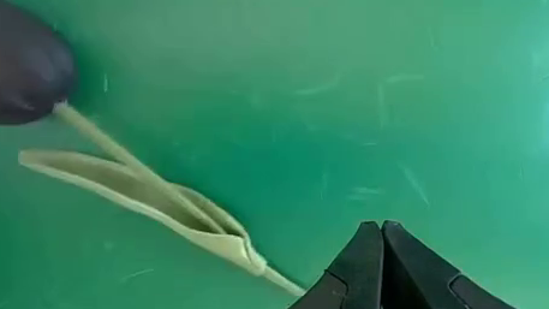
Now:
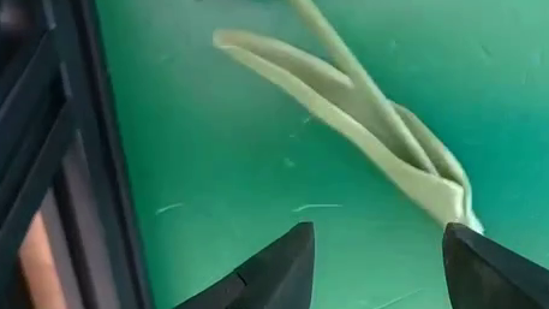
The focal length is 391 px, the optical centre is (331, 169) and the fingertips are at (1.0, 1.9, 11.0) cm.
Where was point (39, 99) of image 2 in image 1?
out of view
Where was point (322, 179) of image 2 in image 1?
[139, 251]
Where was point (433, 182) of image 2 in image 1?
[222, 239]
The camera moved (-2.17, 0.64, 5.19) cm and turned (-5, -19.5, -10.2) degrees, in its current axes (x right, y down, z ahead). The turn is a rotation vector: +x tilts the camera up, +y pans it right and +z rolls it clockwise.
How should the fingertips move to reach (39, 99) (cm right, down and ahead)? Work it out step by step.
Match in image 1: out of view, so can't triangulate
Estimated depth ~ 10.7 cm
Right of the camera = (x - centre x) * depth / focal length = (39 - 331) * 10.7 / 391 = -8.0 cm
Down from the camera = (y - centre y) * depth / focal length = (99 - 169) * 10.7 / 391 = -1.9 cm
From the fingertips = (right, down, depth) - fingertips = (-8.0, -1.9, 10.7) - (1.0, 1.9, 11.0) = (-9.0, -3.8, -0.3) cm
Would closing now pinch that exact spot? no
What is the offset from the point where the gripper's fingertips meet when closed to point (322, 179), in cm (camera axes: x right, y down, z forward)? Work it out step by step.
Match in image 1: (139, 251)
Lens distortion: small
Corrected for the turn = (139, 251) rotated by (5, 19.5, 10.2) degrees = (279, 189)
Parallax in x = 279 - 322 = -43 px
Pixels from centre = 279 - 331 = -52 px
Depth = (focal length * move right - pixels from centre * move ahead) / parallax = (391 * (-2.17) - (-52) * 5.19) / (-43) = (-848.47 - (-269.88)) / (-43) = -578.59 / (-43) = 13.5 cm
Right of the camera = (x - centre x) * depth / focal length = (322 - 331) * 13.5 / 391 = -0.3 cm
Down from the camera = (y - centre y) * depth / focal length = (179 - 169) * 13.5 / 391 = 0.3 cm
From the fingertips = (right, down, depth) - fingertips = (-0.3, 0.3, 13.5) - (1.0, 1.9, 11.0) = (-1.3, -1.6, 2.5) cm
Would closing now pinch that exact spot? no
